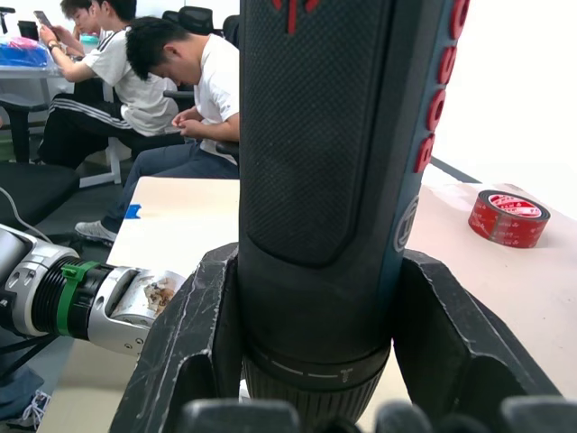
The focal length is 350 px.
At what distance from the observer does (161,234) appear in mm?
458

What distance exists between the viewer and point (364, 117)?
53mm

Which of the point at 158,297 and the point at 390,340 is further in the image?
the point at 158,297

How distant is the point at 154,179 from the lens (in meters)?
0.606

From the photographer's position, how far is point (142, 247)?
0.428 metres

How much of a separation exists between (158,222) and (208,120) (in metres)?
0.904

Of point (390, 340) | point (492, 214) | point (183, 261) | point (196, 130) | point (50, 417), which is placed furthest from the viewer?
point (196, 130)

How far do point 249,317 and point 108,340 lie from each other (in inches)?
8.64

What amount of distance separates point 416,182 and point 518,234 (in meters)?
0.562

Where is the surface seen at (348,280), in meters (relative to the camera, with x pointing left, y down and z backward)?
(-0.010, 0.012, -0.064)

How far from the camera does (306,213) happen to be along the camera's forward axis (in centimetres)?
6.0

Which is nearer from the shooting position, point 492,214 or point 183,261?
point 183,261

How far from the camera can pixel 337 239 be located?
0.197ft

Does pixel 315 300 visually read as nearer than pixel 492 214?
Yes

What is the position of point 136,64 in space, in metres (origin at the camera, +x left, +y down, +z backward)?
(0.538, -0.521, -1.226)

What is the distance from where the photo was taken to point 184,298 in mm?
67

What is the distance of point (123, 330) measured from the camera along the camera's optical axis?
0.244 metres

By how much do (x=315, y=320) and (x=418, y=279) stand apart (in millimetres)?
23

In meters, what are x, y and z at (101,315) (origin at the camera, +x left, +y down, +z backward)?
(0.131, 0.069, -0.243)

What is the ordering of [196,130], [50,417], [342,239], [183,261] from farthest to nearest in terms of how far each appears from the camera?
[196,130], [183,261], [50,417], [342,239]

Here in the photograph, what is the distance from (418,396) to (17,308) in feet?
0.882

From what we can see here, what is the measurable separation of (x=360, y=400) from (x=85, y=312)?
0.225 meters

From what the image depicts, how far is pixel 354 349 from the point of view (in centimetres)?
7.3
